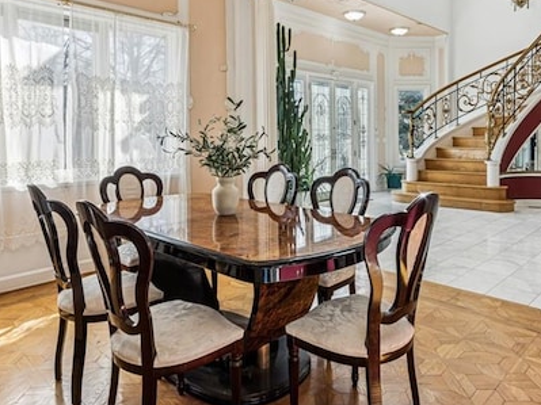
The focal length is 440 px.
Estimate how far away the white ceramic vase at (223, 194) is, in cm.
250.2
